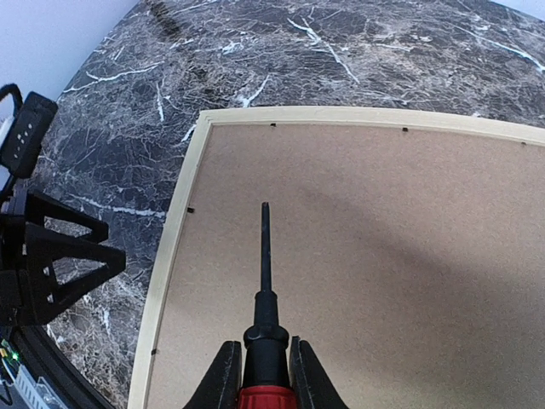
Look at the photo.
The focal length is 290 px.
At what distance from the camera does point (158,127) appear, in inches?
It's roughly 13.5 inches from the lens.
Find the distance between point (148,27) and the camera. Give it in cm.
That's 47.6 centimeters.
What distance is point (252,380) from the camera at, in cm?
About 6.7 centimeters.
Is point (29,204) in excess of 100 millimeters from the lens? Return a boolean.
True
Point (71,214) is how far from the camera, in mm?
It's roughly 202 millimeters from the lens.
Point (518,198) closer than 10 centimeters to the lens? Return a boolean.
False
